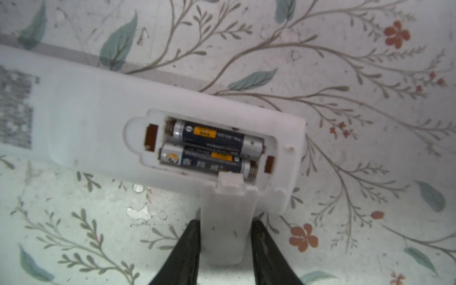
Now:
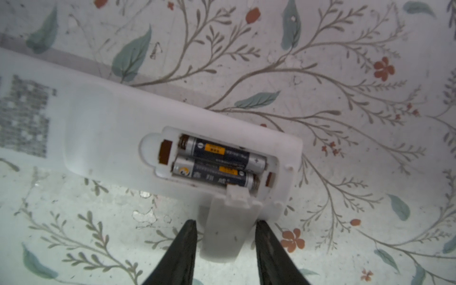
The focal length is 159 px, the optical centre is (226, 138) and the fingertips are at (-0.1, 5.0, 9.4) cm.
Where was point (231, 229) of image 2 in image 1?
[228, 223]
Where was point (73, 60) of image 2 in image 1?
[62, 53]
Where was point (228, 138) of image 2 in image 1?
[218, 118]
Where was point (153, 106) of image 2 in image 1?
[136, 88]
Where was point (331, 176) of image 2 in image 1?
[343, 161]
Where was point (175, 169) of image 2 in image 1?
[163, 157]
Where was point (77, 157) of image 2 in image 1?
[62, 147]
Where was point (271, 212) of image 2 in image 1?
[272, 202]
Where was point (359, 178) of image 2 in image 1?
[377, 162]
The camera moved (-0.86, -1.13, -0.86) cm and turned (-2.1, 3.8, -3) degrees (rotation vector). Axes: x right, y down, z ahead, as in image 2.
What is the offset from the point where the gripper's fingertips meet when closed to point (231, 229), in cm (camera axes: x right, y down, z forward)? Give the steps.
In image 1: (228, 223)
Lens distortion: small
With the camera's turn undone = (228, 223) rotated by (2.1, -3.8, 3) degrees = (213, 216)
Shift in x = 213 − 231 = -18 px
Pixels from centre = 213 − 226 = -13 px
Depth = (focal length × move right − pixels from centre × move ahead) ÷ shift = (159 × (-0.86) − (-13) × (-0.86)) ÷ (-18) = (-136.74 − 11.18) ÷ (-18) = -147.92 ÷ (-18) = 8.2 cm
Right of the camera ≈ 0.2 cm
Down from the camera ≈ 4.4 cm
Offset = (right, down, depth) − fingertips = (0.2, 4.4, 8.2) − (-0.1, 5.0, 9.4) = (0.3, -0.6, -1.2) cm
If I closed now, would that point be between the fingertips? maybe
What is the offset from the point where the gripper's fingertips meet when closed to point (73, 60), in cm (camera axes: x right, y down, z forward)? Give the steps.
In image 1: (62, 53)
Lens distortion: small
With the camera's turn undone = (62, 53) rotated by (2.1, -3.8, 3) degrees = (40, 29)
Shift in x = 40 − 73 = -33 px
Pixels from centre = 40 − 226 = -186 px
Depth = (focal length × move right − pixels from centre × move ahead) ÷ shift = (159 × (-0.86) − (-186) × (-0.86)) ÷ (-33) = (-136.74 − 159.96) ÷ (-33) = -296.7 ÷ (-33) = 9.0 cm
Right of the camera ≈ -8.7 cm
Down from the camera ≈ -4.2 cm
Offset = (right, down, depth) − fingertips = (-8.7, -4.2, 9.0) − (-0.1, 5.0, 9.4) = (-8.6, -9.2, -0.4) cm
If I closed now, would that point be between the fingertips? no
